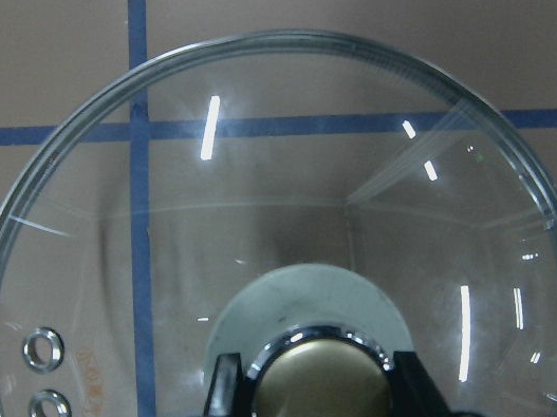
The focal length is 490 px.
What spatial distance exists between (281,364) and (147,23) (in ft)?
0.681

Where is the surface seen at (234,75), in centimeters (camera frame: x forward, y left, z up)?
(26.4, 2.4, 7.2)

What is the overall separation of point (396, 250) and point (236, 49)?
5.43 inches

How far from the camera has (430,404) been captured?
122mm

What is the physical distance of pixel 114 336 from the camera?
26.6 cm

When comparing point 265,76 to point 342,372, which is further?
point 265,76

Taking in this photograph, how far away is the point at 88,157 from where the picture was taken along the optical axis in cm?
26.6

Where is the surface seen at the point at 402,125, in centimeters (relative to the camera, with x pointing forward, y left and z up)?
(26.1, -6.6, 4.5)

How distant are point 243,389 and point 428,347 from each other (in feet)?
0.492

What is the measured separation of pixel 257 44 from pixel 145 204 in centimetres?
11.6

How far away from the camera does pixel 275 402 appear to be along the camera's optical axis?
0.132m

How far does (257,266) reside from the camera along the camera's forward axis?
26.4 cm

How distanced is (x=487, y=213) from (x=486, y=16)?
116 millimetres

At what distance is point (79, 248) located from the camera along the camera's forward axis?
26.6cm

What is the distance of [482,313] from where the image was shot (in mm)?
226

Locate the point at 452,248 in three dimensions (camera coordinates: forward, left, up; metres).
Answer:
(0.259, -0.093, -0.021)

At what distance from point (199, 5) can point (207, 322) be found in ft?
0.563

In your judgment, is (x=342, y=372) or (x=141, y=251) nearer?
(x=342, y=372)

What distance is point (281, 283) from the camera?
0.482 feet

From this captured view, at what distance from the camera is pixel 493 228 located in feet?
0.715
